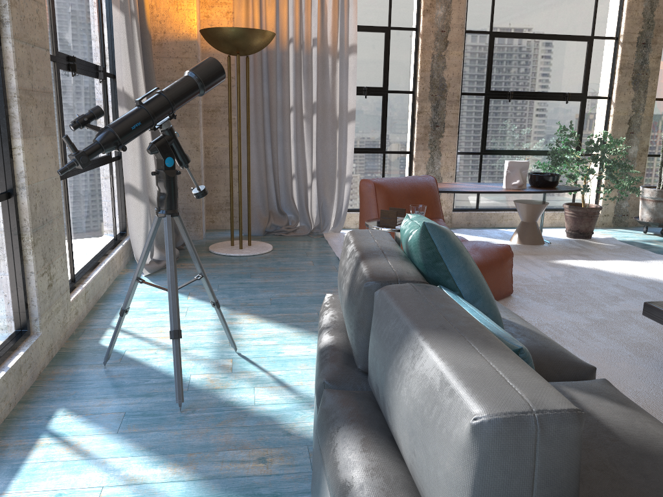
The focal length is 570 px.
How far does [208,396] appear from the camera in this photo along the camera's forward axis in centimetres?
243

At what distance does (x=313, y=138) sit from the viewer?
5.76 meters

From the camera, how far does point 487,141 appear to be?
627 cm

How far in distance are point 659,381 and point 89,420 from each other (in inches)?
97.1

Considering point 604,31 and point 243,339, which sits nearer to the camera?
point 243,339

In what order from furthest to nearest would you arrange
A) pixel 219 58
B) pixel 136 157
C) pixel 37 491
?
pixel 219 58 > pixel 136 157 > pixel 37 491

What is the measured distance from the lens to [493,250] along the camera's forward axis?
12.3 ft

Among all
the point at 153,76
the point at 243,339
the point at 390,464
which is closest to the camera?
the point at 390,464

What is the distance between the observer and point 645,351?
117 inches

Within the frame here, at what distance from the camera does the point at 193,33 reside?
199 inches

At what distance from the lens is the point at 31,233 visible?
2520 millimetres

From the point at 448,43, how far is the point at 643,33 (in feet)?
7.14

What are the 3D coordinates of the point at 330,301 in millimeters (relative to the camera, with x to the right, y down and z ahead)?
(-4, 235, 2559)

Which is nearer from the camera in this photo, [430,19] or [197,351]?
[197,351]

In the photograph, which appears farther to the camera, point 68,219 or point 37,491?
point 68,219

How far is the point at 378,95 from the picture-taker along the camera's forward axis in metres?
5.97

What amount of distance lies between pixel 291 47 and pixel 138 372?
12.8 ft

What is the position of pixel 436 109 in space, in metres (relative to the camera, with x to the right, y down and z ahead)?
(1.09, -1.45, 6.01)

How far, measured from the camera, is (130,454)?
2.00 m

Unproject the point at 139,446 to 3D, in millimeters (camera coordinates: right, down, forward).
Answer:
(-685, 708, 2048)

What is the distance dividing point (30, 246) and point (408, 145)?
171 inches

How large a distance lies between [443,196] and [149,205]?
3.24m

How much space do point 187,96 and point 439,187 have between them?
3.44m
